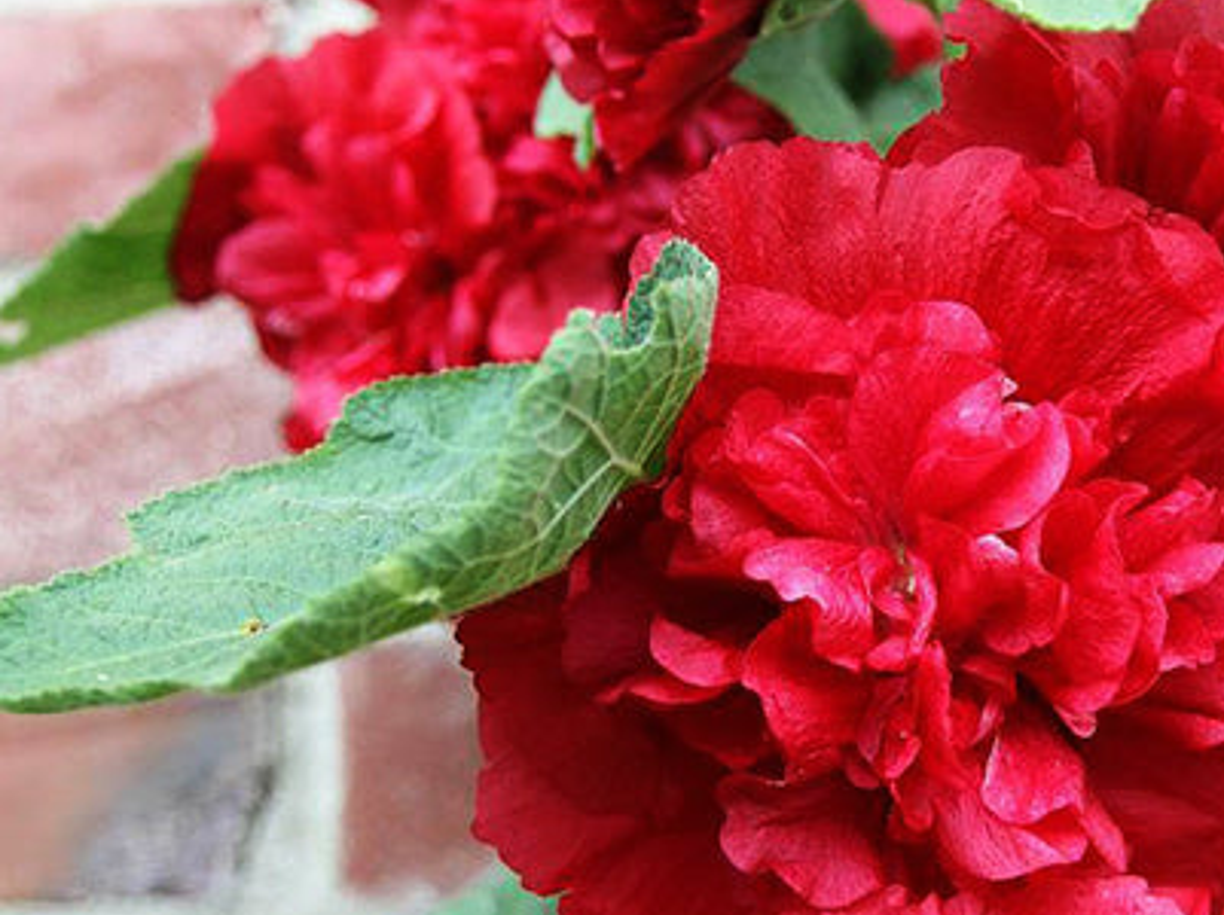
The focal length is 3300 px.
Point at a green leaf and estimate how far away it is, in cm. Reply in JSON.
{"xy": [837, 80], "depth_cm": 43.3}
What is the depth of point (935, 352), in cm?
33.1
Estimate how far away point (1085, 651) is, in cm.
33.0
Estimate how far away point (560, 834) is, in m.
0.344
